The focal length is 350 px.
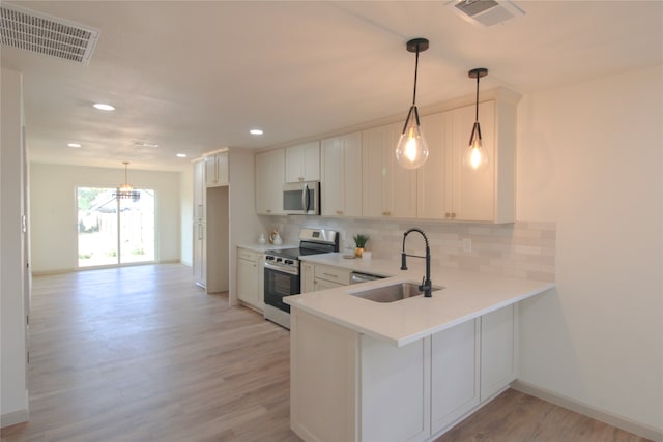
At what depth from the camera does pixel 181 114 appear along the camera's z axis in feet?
11.1

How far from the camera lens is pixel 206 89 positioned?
269 centimetres

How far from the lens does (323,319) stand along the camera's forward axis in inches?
80.2

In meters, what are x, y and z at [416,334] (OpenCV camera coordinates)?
(0.40, 0.53, 1.63)

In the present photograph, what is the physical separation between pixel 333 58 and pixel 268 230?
12.9 feet

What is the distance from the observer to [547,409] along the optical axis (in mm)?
2646

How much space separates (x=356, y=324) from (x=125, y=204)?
8.85 metres

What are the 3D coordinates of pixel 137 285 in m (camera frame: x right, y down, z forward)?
(-3.72, 1.23, 6.74)

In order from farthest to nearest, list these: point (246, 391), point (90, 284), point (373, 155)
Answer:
point (90, 284), point (373, 155), point (246, 391)

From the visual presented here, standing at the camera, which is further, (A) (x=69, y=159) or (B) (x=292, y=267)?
(A) (x=69, y=159)

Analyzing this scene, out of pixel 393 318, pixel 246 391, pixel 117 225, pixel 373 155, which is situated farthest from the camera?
pixel 117 225

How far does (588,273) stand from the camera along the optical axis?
2.55m

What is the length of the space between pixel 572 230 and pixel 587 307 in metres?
0.57

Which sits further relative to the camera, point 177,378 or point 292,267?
point 292,267

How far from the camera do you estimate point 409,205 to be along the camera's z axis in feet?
10.9

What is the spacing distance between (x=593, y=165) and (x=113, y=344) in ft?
15.8

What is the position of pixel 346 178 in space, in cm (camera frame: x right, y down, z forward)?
(17, -48, 401)

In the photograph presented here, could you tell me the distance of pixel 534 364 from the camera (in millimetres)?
2850

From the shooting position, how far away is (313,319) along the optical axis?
2.12 meters

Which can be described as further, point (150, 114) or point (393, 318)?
point (150, 114)

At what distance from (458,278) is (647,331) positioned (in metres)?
1.21

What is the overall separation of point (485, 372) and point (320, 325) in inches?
55.7

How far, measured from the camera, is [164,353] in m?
3.64
